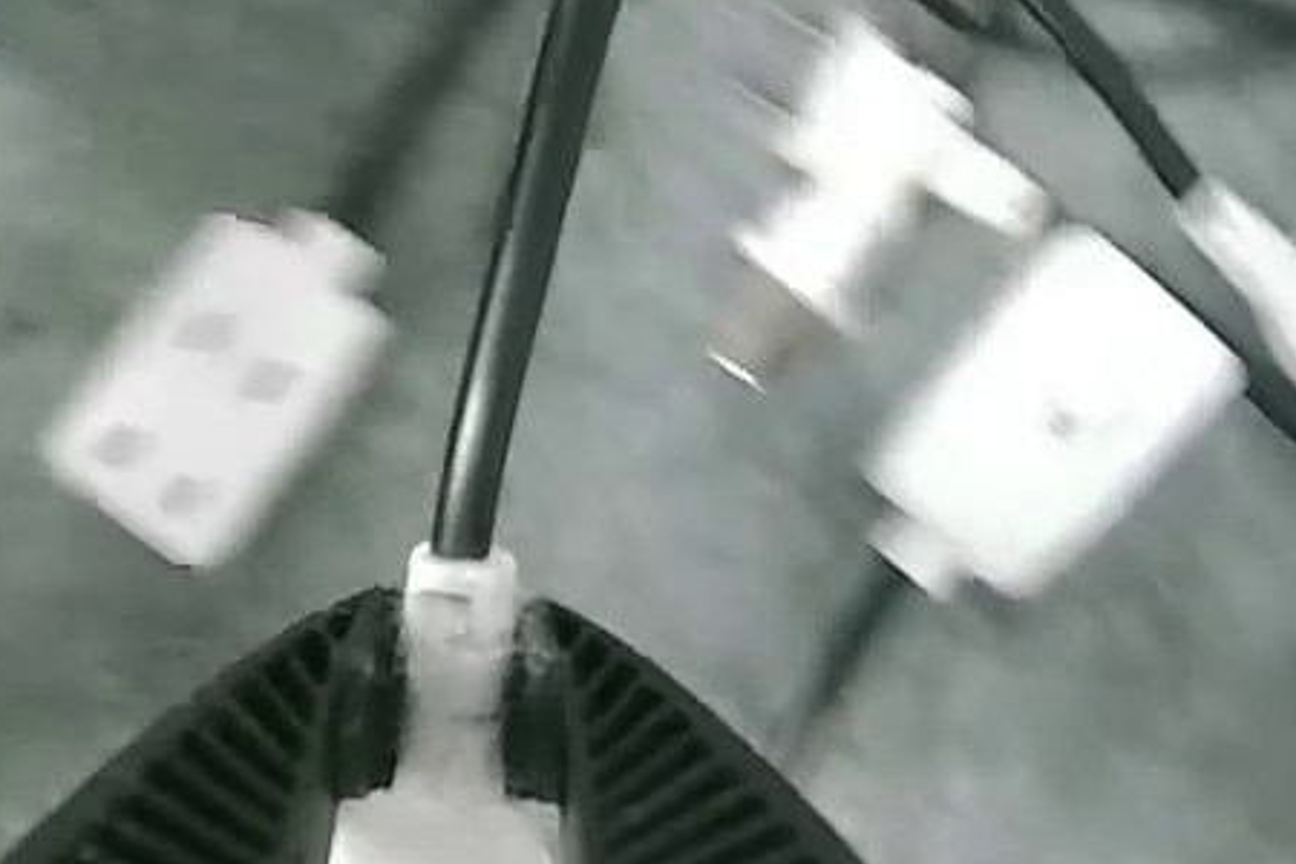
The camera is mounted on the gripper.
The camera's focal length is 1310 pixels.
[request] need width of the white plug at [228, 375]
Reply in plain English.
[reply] Close to 1.5 inches.
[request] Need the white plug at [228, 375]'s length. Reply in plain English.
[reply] Around 2.4 inches, longest side.
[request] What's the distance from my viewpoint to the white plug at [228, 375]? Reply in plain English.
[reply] 8.6 inches.
